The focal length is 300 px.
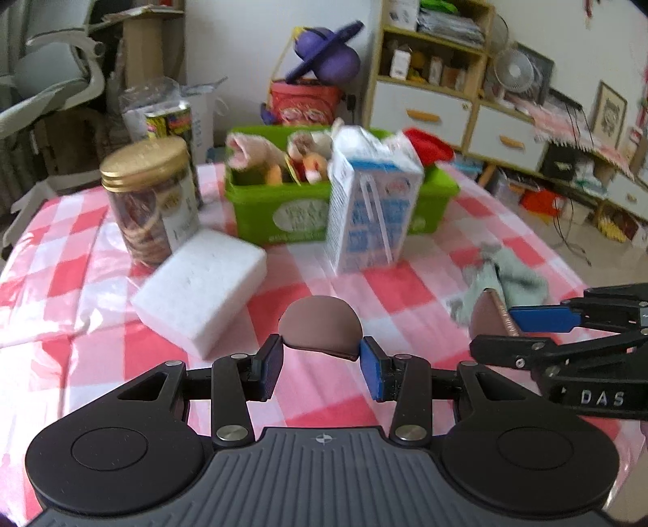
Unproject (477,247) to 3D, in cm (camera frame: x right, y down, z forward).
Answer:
(18.7, -3.2, 33.3)

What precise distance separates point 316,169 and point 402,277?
5.15 inches

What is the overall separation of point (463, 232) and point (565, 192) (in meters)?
1.25

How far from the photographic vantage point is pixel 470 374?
8.7 centimetres

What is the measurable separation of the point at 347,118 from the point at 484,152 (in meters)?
0.56

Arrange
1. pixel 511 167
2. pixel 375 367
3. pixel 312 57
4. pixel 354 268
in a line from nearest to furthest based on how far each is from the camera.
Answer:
pixel 375 367 → pixel 354 268 → pixel 312 57 → pixel 511 167

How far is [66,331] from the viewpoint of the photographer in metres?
0.20

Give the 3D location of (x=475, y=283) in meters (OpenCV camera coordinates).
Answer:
(0.142, 0.009, 0.258)

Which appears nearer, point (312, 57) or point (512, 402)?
point (512, 402)

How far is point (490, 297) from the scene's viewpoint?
6.71 inches

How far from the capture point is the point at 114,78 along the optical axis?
750 millimetres

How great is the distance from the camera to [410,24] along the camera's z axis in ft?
2.33

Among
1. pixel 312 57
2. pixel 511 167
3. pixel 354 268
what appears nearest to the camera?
pixel 354 268

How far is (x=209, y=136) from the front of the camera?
101.8 centimetres

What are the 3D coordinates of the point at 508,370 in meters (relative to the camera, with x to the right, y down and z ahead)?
(0.152, 0.079, 0.205)

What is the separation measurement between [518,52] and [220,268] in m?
1.33

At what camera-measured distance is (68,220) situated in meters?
0.31

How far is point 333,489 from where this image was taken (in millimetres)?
44

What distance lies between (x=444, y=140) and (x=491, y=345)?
3.432 feet

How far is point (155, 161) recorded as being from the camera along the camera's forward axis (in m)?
0.20

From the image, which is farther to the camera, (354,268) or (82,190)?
(82,190)

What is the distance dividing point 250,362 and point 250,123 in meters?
1.35

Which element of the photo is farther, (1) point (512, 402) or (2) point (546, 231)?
(2) point (546, 231)
